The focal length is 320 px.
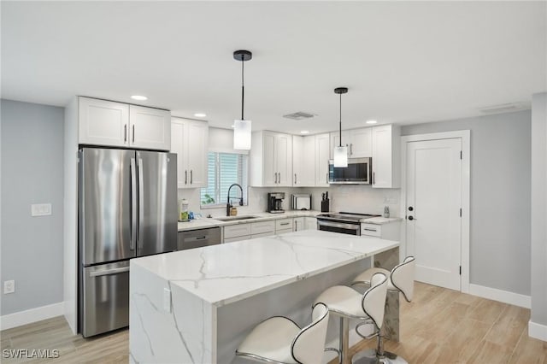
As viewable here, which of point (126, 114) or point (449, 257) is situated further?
point (449, 257)

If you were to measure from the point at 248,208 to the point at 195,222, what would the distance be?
1.40m

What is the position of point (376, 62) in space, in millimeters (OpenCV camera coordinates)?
(732, -847, 2258)

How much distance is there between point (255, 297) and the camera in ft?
6.66

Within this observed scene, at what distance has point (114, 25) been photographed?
1.72 metres

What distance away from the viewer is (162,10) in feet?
5.17

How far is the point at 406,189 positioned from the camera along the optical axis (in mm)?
4762

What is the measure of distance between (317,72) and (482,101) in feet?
6.72

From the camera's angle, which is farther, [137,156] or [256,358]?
[137,156]

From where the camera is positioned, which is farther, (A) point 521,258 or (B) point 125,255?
(A) point 521,258

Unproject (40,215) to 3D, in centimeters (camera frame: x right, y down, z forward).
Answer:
(-252, 36, 343)

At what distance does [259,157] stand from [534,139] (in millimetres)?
3480

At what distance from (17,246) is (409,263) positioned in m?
3.80

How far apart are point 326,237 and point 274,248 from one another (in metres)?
0.64

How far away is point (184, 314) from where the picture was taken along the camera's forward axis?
1.60 m

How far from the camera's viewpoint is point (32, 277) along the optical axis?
3398 mm

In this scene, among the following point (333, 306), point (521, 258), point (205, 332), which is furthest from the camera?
point (521, 258)

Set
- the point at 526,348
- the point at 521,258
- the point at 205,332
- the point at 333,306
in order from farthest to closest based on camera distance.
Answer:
the point at 521,258, the point at 526,348, the point at 333,306, the point at 205,332

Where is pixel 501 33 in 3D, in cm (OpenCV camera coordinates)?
(130, -84, 181)

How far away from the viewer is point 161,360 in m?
1.82

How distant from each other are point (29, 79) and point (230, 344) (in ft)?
8.56

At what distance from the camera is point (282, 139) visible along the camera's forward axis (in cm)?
545

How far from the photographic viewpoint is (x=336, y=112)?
3.84 m
